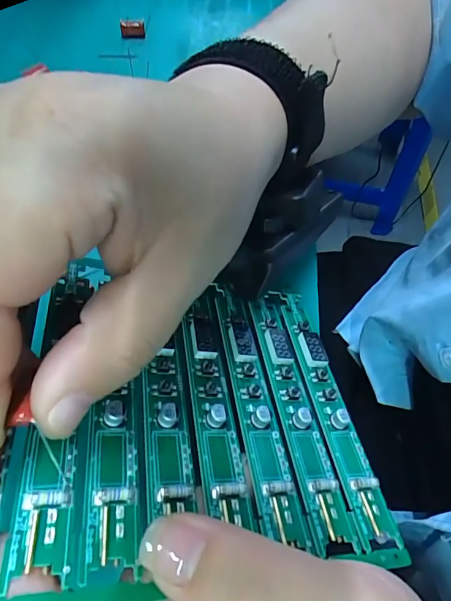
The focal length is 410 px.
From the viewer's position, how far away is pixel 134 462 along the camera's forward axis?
0.393 feet

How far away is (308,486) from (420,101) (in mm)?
237

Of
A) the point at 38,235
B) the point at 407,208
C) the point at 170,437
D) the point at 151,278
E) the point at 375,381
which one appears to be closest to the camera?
the point at 38,235

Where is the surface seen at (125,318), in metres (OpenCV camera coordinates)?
(-0.025, 0.005, 0.102)

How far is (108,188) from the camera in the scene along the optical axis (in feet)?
0.285

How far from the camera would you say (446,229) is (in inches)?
10.41

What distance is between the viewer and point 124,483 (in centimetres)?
11.5

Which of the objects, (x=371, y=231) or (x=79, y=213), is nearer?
(x=79, y=213)

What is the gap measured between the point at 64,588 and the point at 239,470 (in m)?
0.056

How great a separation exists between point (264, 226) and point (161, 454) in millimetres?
94

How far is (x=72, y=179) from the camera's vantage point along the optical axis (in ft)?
0.271

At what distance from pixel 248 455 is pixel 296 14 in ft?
0.834

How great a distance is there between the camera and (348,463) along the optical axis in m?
0.146

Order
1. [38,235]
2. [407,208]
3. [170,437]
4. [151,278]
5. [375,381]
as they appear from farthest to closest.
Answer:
[407,208], [375,381], [170,437], [151,278], [38,235]

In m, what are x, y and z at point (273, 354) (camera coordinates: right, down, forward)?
(0.020, 0.022, 0.168)

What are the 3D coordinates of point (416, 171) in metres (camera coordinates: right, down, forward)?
(0.450, -0.306, 0.966)

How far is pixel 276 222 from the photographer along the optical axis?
0.166m

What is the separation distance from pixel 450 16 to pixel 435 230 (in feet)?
0.402

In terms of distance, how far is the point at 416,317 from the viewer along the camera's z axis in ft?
0.758

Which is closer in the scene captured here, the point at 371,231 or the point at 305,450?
the point at 305,450

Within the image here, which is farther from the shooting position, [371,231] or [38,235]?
[371,231]

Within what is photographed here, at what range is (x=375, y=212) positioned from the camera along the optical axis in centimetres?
105.2
